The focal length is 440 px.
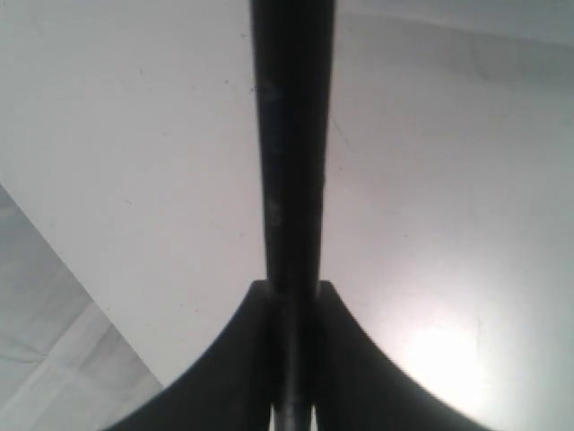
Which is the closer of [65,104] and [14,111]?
[65,104]

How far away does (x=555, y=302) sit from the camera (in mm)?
128

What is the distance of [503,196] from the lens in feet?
0.367

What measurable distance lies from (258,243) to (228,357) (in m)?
0.112

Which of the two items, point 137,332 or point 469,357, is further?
point 137,332

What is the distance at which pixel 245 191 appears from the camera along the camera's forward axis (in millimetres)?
168

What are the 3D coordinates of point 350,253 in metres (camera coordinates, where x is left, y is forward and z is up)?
(-0.024, 0.162, -0.021)

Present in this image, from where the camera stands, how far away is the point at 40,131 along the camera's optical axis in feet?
0.722

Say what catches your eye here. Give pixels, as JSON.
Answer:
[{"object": "brush", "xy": [292, 134]}]

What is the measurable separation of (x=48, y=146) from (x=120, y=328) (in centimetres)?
27.3

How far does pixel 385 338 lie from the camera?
19.3cm

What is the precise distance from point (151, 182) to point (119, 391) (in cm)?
52.1

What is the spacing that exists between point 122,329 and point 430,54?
43.0 centimetres

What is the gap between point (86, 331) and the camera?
518 mm

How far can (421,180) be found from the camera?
0.399 ft

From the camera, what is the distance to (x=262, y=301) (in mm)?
102

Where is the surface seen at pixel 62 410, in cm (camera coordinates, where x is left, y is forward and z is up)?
(26.3, 52.3, -25.3)

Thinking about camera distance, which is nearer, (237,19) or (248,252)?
(237,19)
